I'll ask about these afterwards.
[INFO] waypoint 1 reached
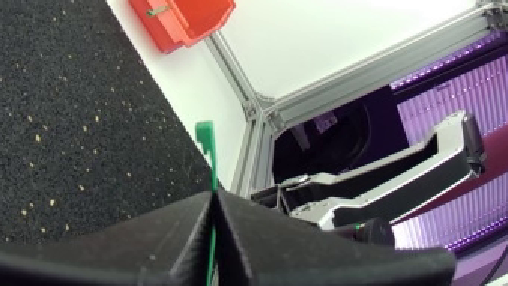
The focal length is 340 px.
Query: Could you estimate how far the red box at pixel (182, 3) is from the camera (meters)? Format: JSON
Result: {"value_m": 0.69}
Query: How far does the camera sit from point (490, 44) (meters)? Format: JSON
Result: {"value_m": 2.34}
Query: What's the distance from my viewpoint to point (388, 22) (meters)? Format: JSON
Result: {"value_m": 0.79}
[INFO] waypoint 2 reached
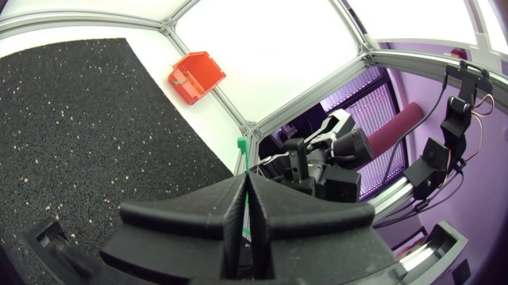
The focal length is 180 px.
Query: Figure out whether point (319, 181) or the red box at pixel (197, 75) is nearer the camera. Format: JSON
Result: {"value": "point (319, 181)"}
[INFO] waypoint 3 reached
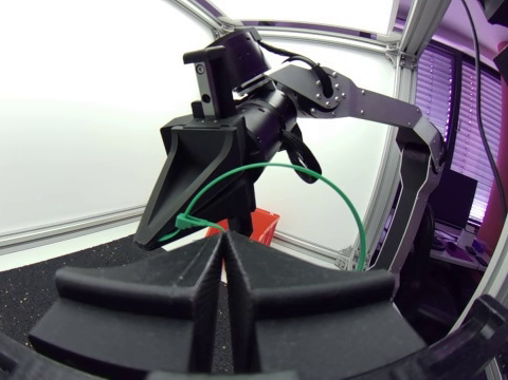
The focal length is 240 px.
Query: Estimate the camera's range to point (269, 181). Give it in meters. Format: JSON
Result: {"value_m": 0.89}
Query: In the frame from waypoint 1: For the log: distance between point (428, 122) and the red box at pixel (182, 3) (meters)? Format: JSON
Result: {"value_m": 2.65}
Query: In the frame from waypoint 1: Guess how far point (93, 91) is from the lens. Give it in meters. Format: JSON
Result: {"value_m": 0.36}
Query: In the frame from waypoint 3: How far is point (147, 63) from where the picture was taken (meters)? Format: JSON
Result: {"value_m": 0.61}
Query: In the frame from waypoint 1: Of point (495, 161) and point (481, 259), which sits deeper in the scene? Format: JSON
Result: {"value": "point (481, 259)"}
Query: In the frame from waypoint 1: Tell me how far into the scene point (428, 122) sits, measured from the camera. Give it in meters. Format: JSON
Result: {"value_m": 2.72}
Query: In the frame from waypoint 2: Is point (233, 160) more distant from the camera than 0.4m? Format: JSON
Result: {"value": true}
